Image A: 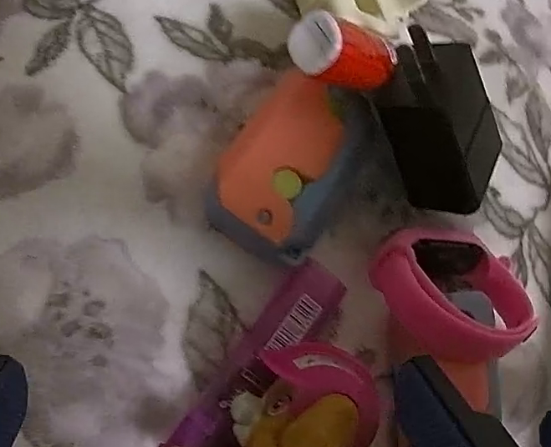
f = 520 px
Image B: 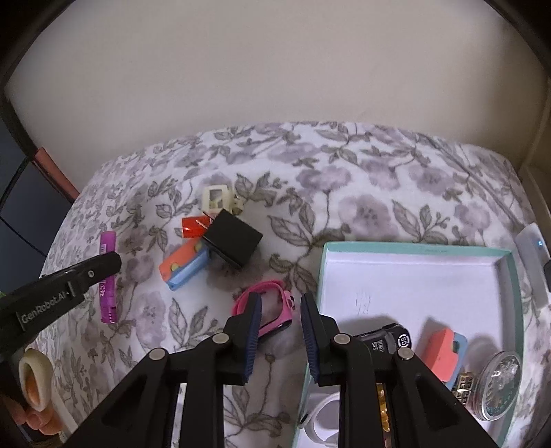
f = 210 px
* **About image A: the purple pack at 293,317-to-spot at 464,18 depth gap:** 7.9 cm
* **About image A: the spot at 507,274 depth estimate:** 18.1 cm
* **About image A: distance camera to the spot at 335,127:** 17.5 cm
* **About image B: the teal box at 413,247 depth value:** 16.4 cm
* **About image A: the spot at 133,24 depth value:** 18.8 cm
